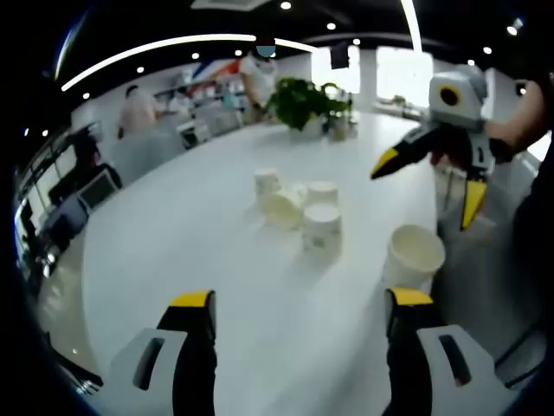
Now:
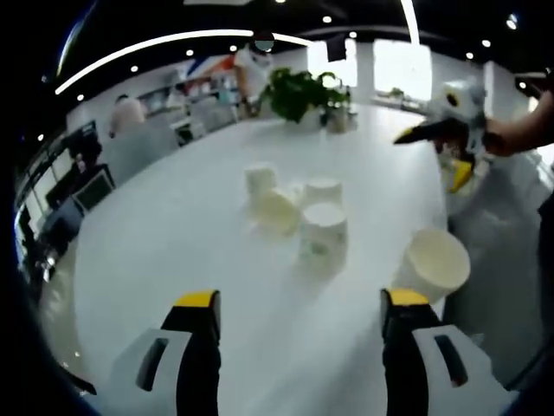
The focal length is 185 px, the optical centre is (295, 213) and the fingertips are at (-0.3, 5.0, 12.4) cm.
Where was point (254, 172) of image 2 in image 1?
[261, 177]
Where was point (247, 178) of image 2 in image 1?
[255, 181]
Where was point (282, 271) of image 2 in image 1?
[286, 264]
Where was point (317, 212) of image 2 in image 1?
[317, 211]
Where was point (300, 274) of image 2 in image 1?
[302, 266]
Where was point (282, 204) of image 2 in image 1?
[286, 205]
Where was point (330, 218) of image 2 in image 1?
[327, 215]
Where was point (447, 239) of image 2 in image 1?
[425, 231]
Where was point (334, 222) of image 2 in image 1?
[330, 219]
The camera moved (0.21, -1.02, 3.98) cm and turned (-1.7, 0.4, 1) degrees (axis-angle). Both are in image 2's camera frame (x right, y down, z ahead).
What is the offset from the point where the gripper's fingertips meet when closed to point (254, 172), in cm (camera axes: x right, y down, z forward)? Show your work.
In image 1: (261, 177)
Lens distortion: small
Without the rotation = (261, 177) rotated by (1.7, -0.4, -1) degrees = (259, 172)
Disparity in x = 259 − 254 = 5 px, too small to triangulate
Depth by eye ≈ 31.3 cm
Right of the camera ≈ -7.4 cm
Down from the camera ≈ -7.1 cm
Offset = (right, down, depth) − fingertips = (-7.4, -7.1, 31.3) − (-0.3, 5.0, 12.4) = (-7.1, -12.1, 18.9) cm
Would the fingertips close on that exact spot? no
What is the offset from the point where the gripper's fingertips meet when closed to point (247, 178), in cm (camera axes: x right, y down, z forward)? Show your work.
In image 1: (255, 181)
Lens distortion: small
Without the rotation = (255, 181) rotated by (1.7, -0.4, -1) degrees = (253, 176)
Disparity in x = 253 − 247 = 6 px, too small to triangulate
Depth by eye ≈ 32.7 cm
Right of the camera ≈ -9.0 cm
Down from the camera ≈ -6.4 cm
Offset = (right, down, depth) − fingertips = (-9.0, -6.4, 32.7) − (-0.3, 5.0, 12.4) = (-8.7, -11.4, 20.3) cm
Would the fingertips close on that exact spot? no
